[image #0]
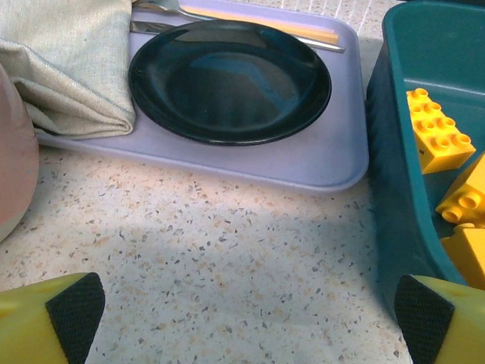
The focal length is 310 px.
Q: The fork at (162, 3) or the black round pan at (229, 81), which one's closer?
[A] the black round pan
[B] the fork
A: A
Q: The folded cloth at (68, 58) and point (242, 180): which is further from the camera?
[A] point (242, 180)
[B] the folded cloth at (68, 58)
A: B
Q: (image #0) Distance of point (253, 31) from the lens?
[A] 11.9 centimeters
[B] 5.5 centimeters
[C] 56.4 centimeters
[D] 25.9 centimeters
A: D
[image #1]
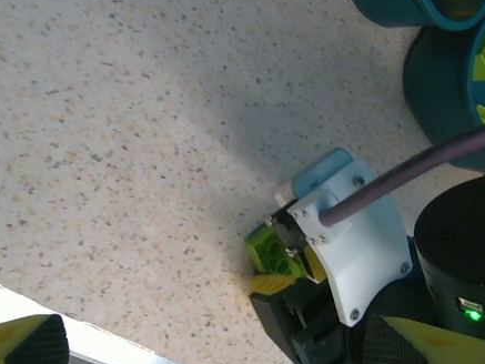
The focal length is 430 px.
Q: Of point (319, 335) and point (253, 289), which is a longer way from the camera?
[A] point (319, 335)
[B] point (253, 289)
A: B
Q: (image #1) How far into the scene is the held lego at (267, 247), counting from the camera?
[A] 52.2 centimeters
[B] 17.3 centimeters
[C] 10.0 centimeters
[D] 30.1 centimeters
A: D
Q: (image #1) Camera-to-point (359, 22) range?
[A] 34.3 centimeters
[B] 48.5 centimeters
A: A
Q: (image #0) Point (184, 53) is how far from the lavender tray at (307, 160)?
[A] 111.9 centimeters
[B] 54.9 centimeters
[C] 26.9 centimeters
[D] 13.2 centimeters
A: D
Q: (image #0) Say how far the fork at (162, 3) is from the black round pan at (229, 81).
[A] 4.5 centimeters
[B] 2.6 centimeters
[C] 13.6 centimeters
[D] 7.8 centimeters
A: C
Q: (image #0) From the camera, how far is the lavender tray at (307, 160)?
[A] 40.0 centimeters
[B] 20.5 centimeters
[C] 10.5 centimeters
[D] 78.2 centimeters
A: B
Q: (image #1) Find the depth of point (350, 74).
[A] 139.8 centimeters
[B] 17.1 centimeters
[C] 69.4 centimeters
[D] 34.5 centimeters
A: D
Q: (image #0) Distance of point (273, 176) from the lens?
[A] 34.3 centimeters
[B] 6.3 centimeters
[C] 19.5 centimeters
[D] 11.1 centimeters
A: C
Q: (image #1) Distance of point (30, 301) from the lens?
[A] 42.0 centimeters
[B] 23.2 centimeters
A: B
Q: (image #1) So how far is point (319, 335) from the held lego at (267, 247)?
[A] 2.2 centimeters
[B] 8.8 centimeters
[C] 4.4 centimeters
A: B
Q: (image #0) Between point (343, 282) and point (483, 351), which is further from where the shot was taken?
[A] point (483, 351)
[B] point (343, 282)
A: B
